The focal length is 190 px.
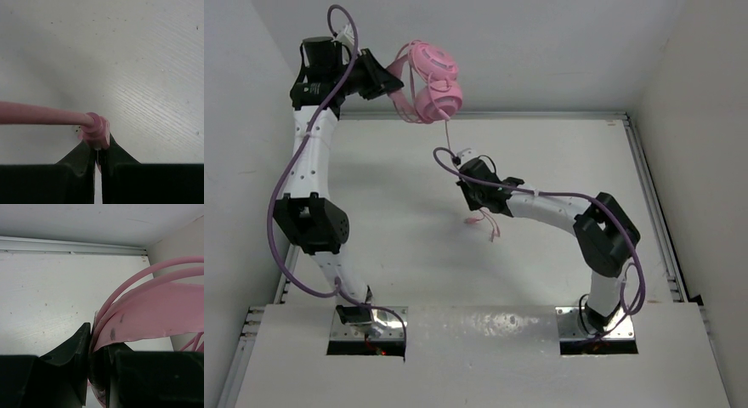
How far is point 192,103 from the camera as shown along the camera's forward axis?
23.5cm

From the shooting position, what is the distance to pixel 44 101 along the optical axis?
23.3 cm

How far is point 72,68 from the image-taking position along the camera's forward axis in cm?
23.1

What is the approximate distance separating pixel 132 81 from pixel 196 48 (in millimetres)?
85

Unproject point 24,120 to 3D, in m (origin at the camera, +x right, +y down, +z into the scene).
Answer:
(-0.025, 0.006, 0.061)

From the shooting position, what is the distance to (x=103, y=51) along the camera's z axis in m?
0.229

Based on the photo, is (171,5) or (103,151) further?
(171,5)

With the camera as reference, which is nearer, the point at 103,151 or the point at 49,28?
the point at 103,151

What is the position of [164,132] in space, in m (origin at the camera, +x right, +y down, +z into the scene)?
(0.077, 0.038, 0.237)

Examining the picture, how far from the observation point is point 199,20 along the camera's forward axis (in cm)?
22.7

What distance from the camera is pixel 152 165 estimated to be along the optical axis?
0.111ft

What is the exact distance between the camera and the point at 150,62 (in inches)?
9.08

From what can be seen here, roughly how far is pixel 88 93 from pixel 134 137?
7.9 cm

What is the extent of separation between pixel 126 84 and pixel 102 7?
0.094 meters

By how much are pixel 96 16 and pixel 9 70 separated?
4.83 inches

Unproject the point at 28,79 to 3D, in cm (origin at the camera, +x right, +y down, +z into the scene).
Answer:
(-8.9, -2.7, 23.1)

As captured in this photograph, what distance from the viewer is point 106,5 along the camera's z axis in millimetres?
225

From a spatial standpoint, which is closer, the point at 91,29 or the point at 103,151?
the point at 103,151

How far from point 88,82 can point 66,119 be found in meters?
0.155

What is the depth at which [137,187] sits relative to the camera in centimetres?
3.1

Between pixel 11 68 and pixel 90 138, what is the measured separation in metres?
0.176
